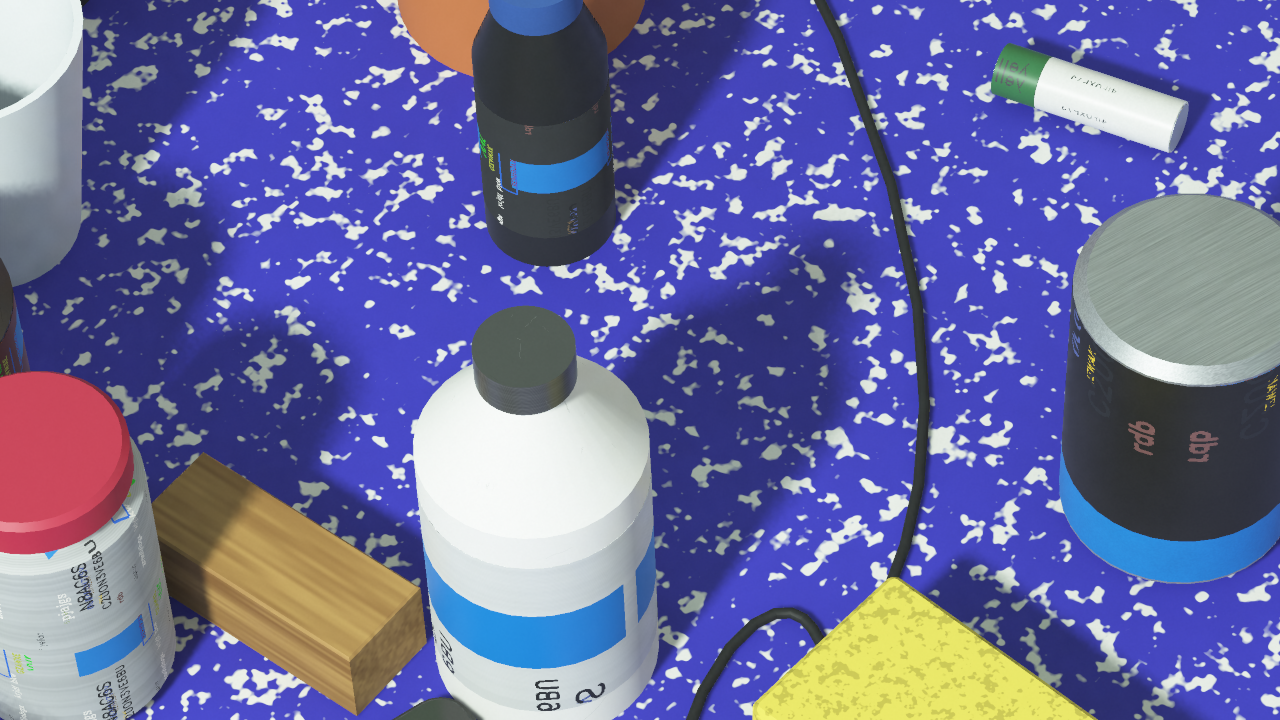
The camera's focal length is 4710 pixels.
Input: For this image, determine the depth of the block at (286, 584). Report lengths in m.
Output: 1.45 m.
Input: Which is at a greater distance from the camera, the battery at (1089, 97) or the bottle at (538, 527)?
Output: The battery.
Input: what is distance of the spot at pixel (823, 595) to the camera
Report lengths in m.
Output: 1.48 m.
